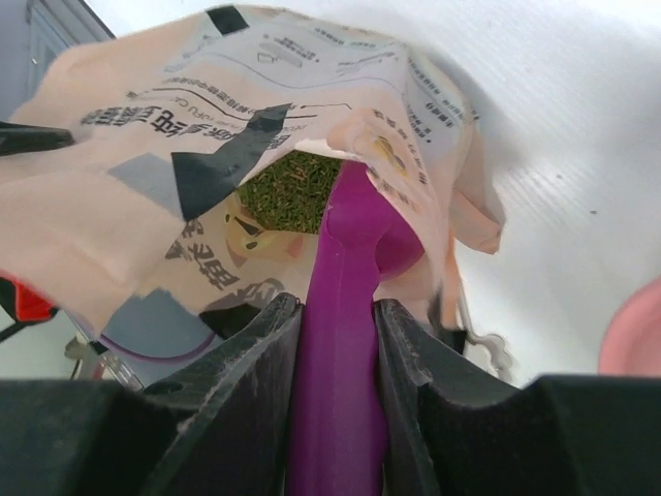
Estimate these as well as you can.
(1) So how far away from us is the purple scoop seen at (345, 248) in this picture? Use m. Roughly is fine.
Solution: Looks like 0.14 m.
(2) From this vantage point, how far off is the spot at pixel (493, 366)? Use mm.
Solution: Around 338 mm.
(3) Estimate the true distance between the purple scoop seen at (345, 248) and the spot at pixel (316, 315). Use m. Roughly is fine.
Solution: About 0.03 m.
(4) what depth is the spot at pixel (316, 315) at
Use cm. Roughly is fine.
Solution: It's 12 cm away.
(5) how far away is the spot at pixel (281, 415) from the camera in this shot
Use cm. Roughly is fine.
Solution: Depth: 9 cm.
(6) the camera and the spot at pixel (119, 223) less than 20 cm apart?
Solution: yes
